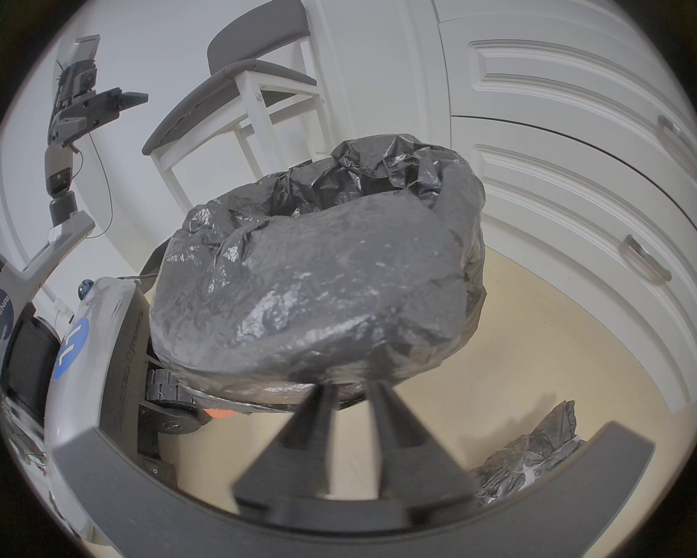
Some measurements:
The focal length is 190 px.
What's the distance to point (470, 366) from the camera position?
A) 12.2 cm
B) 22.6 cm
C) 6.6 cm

B) 22.6 cm

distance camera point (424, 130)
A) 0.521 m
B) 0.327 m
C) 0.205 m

B) 0.327 m

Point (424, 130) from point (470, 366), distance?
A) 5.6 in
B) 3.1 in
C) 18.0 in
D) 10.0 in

C) 18.0 in

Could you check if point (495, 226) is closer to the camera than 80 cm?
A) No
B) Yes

B) Yes

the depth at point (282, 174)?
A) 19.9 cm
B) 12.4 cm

A) 19.9 cm

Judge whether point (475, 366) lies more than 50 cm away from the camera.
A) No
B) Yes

A) No

